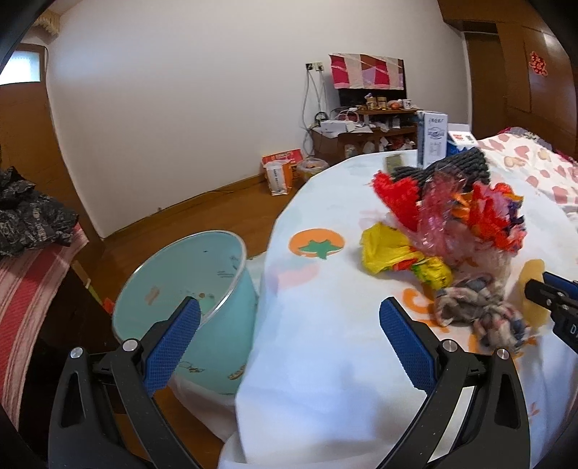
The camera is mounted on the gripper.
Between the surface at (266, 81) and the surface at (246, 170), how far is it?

0.9 m

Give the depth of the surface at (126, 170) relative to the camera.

1.5 m

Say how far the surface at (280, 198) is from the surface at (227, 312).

1.6 m

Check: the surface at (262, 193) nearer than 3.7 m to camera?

yes

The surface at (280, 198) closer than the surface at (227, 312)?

no

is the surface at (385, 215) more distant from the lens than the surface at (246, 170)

no

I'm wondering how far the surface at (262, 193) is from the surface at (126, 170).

1.3 m

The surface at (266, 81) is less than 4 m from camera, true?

yes

